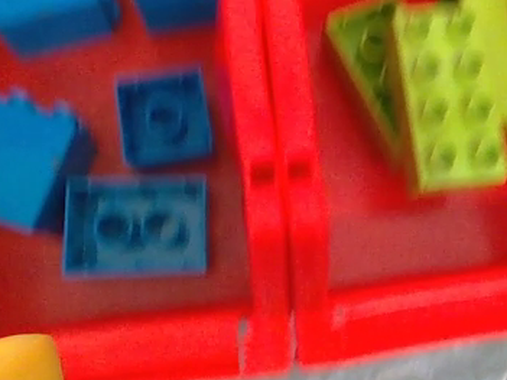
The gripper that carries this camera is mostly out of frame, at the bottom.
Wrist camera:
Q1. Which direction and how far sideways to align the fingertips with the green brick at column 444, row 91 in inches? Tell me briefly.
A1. Best guess: 1.5 inches to the right.

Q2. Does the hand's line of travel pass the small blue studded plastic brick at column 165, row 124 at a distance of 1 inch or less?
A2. No

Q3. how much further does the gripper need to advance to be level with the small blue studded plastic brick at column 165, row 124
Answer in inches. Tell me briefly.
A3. Roughly 4.8 inches.

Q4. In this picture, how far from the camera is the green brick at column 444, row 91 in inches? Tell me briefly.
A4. About 7.7 inches.

